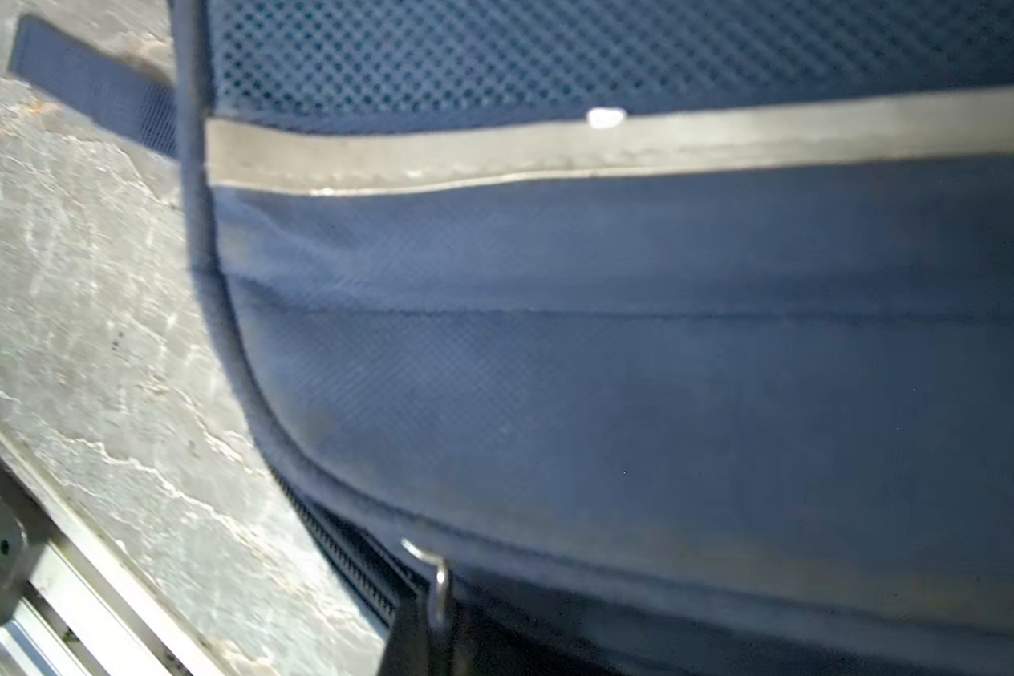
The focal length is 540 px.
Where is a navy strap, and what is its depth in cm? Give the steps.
Pixel: (53, 62)
Endpoints: (82, 114), (111, 59)
Size in pixels = sqrt((111 - 82)^2 + (114 - 59)^2) = 62 px
Real size: about 2.5 cm
Distance from the camera = focal length * real size / size in pixels = 540 * 2.5 / 62 = 21.8 cm
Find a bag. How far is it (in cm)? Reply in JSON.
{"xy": [716, 182], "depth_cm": 6.2}
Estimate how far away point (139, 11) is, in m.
0.217
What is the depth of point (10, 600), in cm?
23.6
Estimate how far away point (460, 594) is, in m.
0.090
